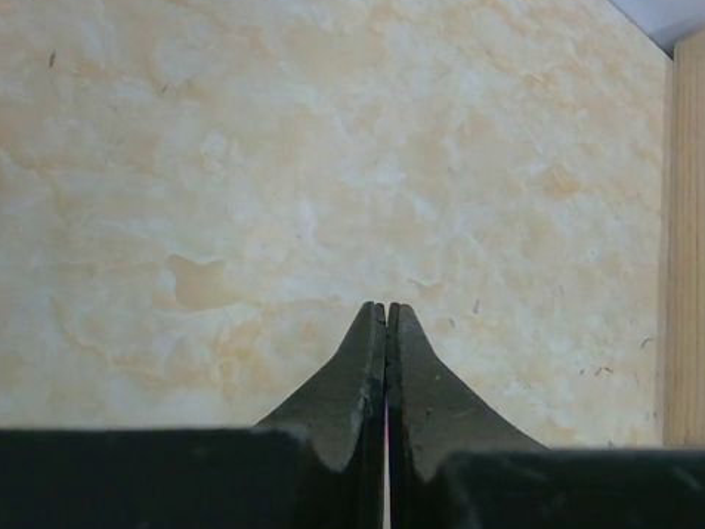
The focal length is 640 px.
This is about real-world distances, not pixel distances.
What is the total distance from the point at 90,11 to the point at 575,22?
43.8cm

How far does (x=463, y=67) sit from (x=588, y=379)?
0.256 metres

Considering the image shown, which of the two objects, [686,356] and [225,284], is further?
[686,356]

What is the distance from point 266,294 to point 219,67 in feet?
0.447

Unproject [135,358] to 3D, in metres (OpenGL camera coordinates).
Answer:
(-0.103, -0.044, -0.310)

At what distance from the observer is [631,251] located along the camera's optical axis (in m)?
0.539

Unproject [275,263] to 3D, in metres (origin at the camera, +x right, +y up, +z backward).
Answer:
(-0.043, 0.001, -0.361)

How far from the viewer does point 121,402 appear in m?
0.303

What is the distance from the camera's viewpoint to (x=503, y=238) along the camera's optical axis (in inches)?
18.12

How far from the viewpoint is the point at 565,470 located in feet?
0.108

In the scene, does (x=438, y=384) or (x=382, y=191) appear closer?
(x=438, y=384)

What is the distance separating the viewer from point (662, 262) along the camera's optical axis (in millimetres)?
561

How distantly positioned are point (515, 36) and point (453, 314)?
26.2 centimetres

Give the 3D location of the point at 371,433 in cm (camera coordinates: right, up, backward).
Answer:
(0.2, -2.0, -7.8)

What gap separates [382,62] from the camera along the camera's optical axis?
44.0 cm

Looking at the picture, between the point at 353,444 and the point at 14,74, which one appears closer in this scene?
the point at 353,444

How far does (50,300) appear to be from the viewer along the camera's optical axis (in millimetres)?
298

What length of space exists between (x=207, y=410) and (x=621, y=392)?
0.327 metres

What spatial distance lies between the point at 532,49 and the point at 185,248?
362mm

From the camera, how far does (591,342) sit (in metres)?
0.484

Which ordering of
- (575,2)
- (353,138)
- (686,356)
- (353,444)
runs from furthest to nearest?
(575,2), (686,356), (353,138), (353,444)

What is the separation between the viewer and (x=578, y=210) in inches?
20.29

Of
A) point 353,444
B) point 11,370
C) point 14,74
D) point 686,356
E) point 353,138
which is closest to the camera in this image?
point 353,444
